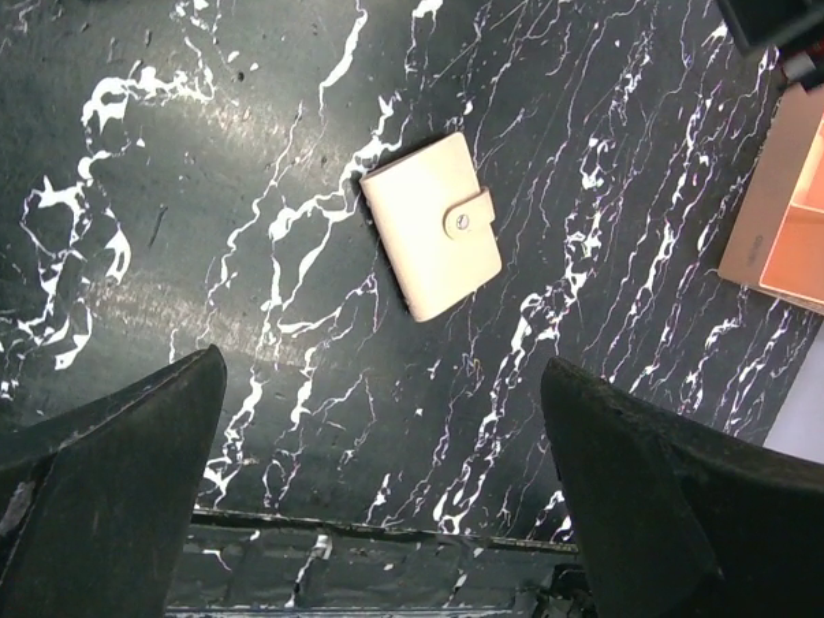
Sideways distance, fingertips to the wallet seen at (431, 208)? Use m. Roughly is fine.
0.03m right
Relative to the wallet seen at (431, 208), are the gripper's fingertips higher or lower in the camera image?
lower
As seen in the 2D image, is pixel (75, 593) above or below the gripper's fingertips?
below
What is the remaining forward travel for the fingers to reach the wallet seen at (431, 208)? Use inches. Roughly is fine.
7in
